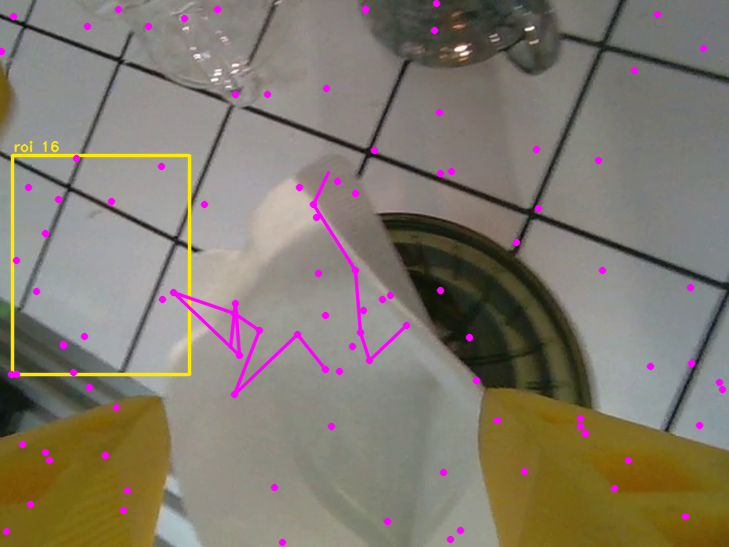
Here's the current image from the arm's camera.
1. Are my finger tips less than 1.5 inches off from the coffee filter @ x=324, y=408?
no
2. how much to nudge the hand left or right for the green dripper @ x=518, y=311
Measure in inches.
I'd say 2.3 inches to the right.
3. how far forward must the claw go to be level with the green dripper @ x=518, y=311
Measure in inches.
Something like 2.4 inches.
